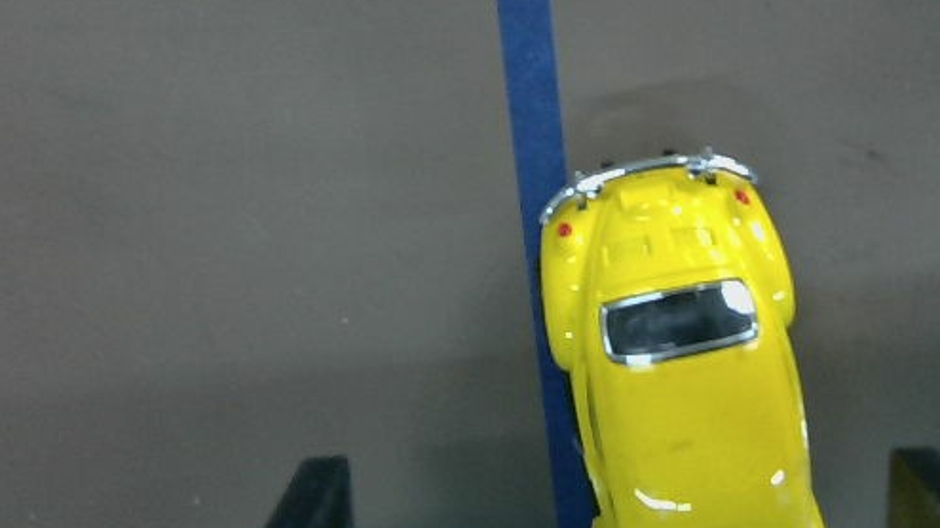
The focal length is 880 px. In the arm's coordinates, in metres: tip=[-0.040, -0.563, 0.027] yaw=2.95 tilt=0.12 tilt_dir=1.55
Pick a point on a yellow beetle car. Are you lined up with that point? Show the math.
Yellow beetle car: at (665, 268)
Going straight down, the gripper lands at: (616, 477)
Gap right in the image ≈ 0.008 m
Gap up in the image ≈ 0.040 m
Image right, in the arm's axes = (cos(yaw), sin(yaw)) = (cos(2.95), sin(2.95)) = (-0.982, 0.190)
Image up, in the arm's axes = (-sin(yaw), cos(yaw)) = (-0.190, -0.982)
Move = gap right × image right + gap up × image up = 0.008 × (-0.982, 0.190) + 0.040 × (-0.190, -0.982) = (-0.015, -0.038) m
New position = tip + move = (-0.040, -0.563) + (-0.015, -0.038) = (-0.055, -0.601) m
Length of the move = √((-0.015)² + (-0.038)²) = 0.041 m
Lined up (within 0.02 m)? 0.041 ≥ 0.02, so no
